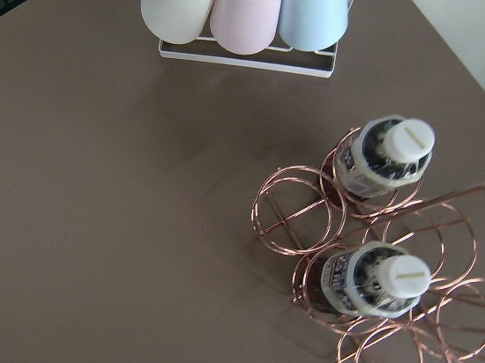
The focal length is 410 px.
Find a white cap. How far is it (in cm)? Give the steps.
Pixel: (409, 140)
Endpoints: (399, 124), (418, 158)
Span in the image = √((418 − 399)² + (158 − 124)²) = 39 px
Real span ≈ 3.7 cm
Distance from the camera = focal length × real span / span in the image = 410 × 3.7 / 39 = 38.9 cm
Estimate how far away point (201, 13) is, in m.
0.403
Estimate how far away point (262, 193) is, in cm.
52.7
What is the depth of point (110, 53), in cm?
56.8
